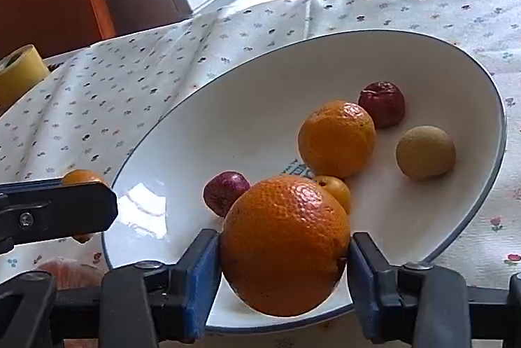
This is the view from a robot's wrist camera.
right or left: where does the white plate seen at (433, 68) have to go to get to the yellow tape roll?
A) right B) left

B) left

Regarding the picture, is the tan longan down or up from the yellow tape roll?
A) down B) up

A) down

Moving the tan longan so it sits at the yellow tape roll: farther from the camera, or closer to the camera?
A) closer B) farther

B) farther

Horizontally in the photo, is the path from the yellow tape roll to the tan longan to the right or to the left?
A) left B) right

B) right

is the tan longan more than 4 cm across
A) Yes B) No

B) No

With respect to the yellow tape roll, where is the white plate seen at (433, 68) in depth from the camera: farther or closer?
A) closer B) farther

A) closer

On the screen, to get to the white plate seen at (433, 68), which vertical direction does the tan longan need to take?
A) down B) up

B) up

